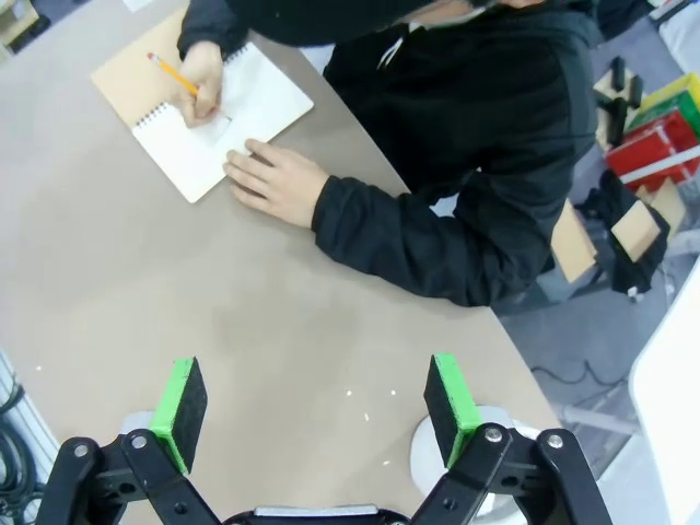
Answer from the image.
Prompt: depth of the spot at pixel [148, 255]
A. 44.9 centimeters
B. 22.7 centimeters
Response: A

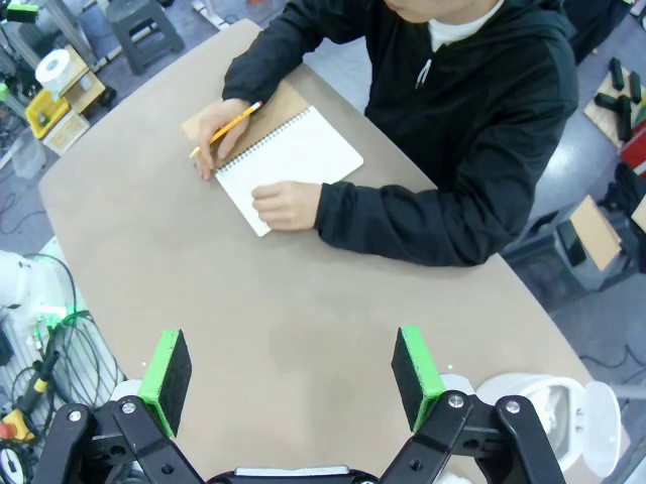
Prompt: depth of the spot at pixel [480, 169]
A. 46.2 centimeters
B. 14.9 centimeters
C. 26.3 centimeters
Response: A

